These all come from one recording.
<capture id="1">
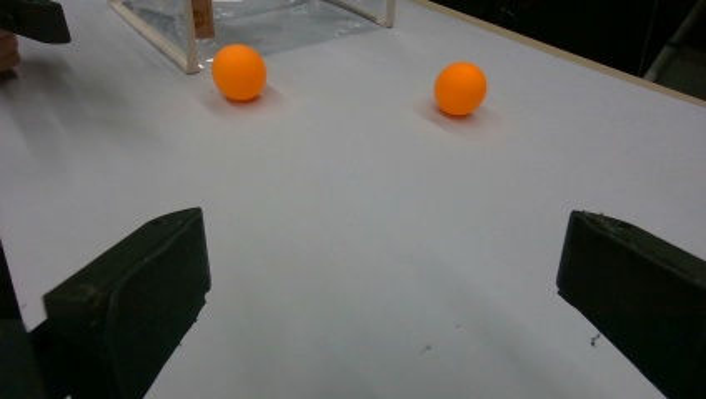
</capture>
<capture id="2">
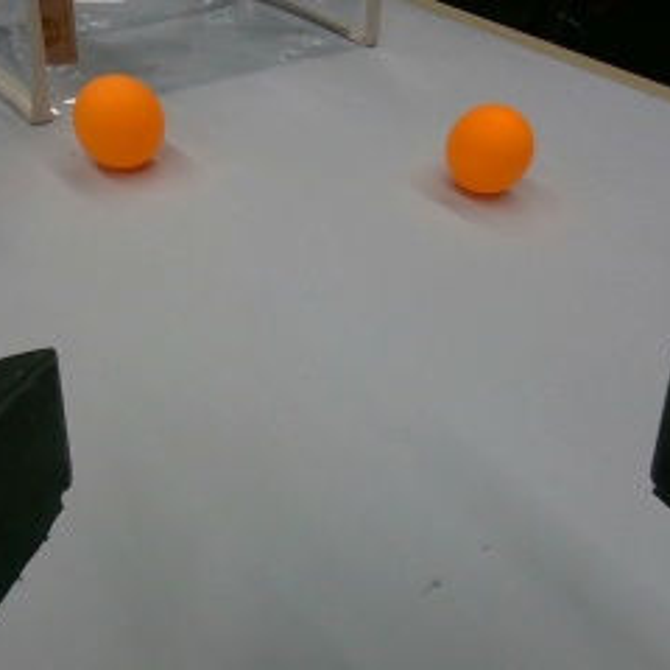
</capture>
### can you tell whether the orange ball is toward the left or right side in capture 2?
Left

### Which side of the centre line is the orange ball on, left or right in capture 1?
Left

